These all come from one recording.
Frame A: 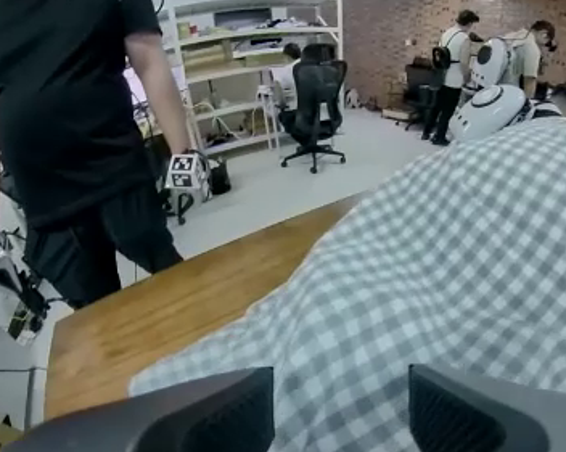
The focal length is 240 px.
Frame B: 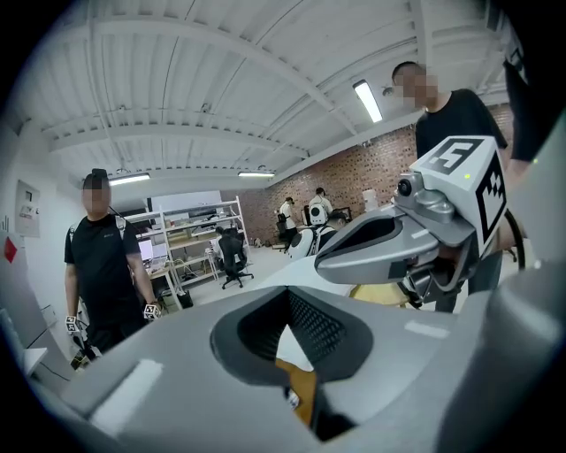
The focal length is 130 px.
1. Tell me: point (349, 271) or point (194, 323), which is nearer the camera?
point (194, 323)
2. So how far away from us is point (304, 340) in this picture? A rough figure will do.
8 cm
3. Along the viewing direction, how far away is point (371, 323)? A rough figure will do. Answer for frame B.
5 cm
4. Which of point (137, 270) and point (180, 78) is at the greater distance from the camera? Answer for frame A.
point (180, 78)
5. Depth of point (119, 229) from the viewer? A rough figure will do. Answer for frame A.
68 cm
